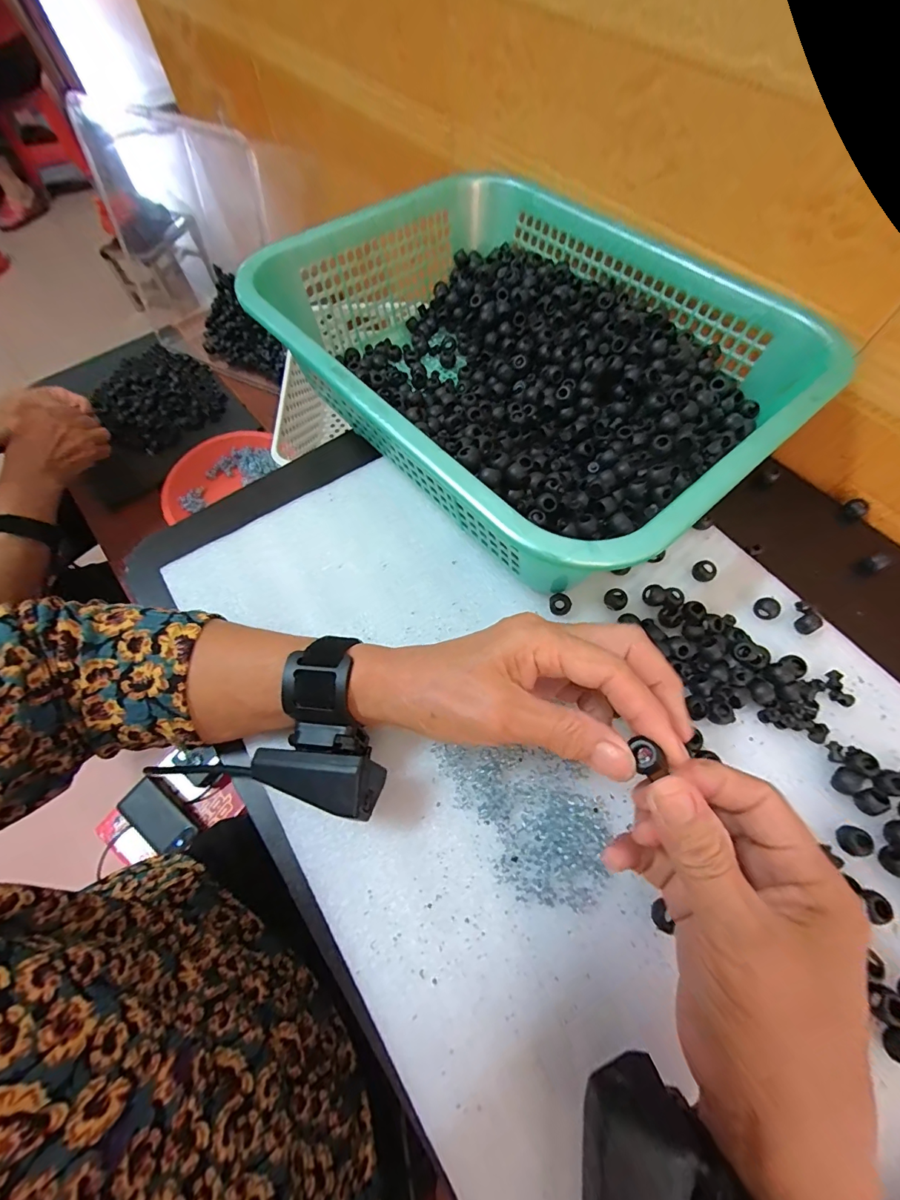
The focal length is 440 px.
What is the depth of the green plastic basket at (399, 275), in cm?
35.3
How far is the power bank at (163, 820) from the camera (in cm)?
79.6
